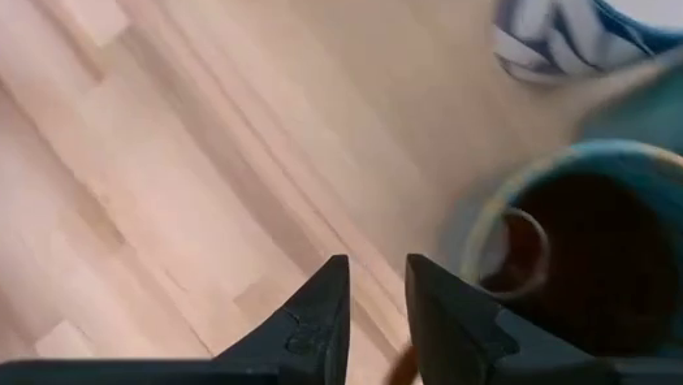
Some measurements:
Identify the one closer to the camera: the white-and-blue mug at pixel (605, 13) or point (78, 167). -> The white-and-blue mug at pixel (605, 13).
Identify the one closer to the camera: point (498, 342) or point (115, 26). -> Point (498, 342).
What is the depth value of point (108, 328)? Answer in cm. Roughly is fine. Write numbers in words. -> Forty centimetres.
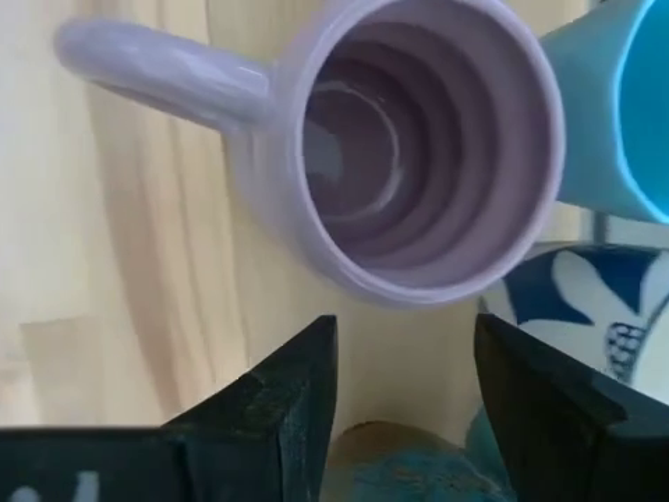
Identify the one closer to the camera: point (123, 455) or point (593, 253). -> Point (123, 455).
Identify the one closer to the camera: point (28, 85) or point (308, 472). -> Point (308, 472).
What is the depth value of point (301, 353)? Answer in cm. Roughly is fine. Write numbers in words. -> Eight centimetres.
